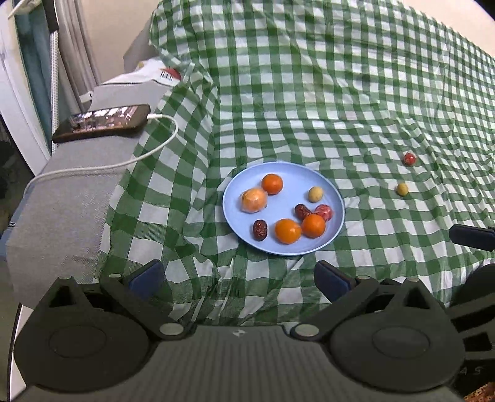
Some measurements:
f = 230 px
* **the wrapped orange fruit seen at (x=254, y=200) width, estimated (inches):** 1.6
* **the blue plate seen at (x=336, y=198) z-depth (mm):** 375
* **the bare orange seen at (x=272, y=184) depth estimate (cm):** 39.3
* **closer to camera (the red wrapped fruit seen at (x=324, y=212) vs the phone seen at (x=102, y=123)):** phone
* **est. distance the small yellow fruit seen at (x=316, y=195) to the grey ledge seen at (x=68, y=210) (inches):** 14.4
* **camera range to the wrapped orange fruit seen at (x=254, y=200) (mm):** 361
